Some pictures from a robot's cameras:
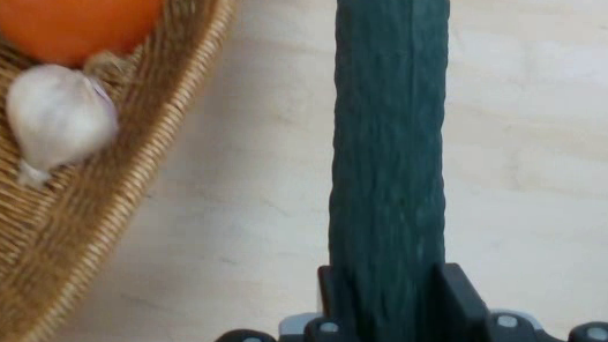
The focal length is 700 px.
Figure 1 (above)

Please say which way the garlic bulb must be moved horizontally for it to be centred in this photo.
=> right
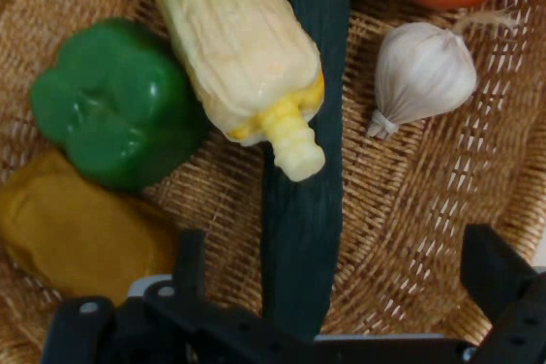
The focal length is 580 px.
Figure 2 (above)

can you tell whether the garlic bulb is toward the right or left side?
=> right
